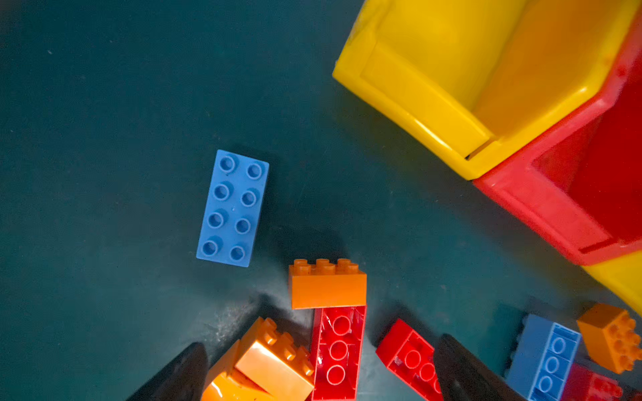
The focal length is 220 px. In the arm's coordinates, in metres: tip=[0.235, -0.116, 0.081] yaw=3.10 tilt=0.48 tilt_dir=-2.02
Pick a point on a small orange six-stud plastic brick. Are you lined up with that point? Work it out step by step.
Small orange six-stud plastic brick: pixel (326, 284)
Where the gripper would land: (299, 301)
Gap right in the image ≈ 0.017 m
Gap up in the image ≈ 0.009 m
Image right, in the arm's axes = (cos(yaw), sin(yaw)) = (cos(3.10), sin(3.10)) = (-0.999, 0.042)
Image up, in the arm's axes = (-sin(yaw), cos(yaw)) = (-0.042, -0.999)
Move = gap right × image right + gap up × image up = 0.017 × (-0.999, 0.042) + 0.009 × (-0.042, -0.999) = (-0.017, -0.008) m
Goal = tip + move = (0.235, -0.116) + (-0.017, -0.008) = (0.218, -0.124) m
Distance to move = √((-0.017)² + (-0.008)²) = 0.019 m
Lined up (within 0.02 m)? 0.019 < 0.02, so yes
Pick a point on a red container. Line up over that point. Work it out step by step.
Red container: pixel (569, 184)
Where the gripper would land: (299, 301)
Gap right in the image ≈ 0.250 m
Gap up in the image ≈ 0.075 m
Image right, in the arm's axes = (cos(yaw), sin(yaw)) = (cos(3.10), sin(3.10)) = (-0.999, 0.042)
Image up, in the arm's axes = (-sin(yaw), cos(yaw)) = (-0.042, -0.999)
Move = gap right × image right + gap up × image up = 0.250 × (-0.999, 0.042) + 0.075 × (-0.042, -0.999) = (-0.253, -0.064) m
Goal = tip + move = (0.235, -0.116) + (-0.253, -0.064) = (-0.018, -0.180) m
Distance to move = √((-0.253)² + (-0.064)²) = 0.261 m
Lined up to begin with (within 0.02 m)? 0.261 ≥ 0.02, so no
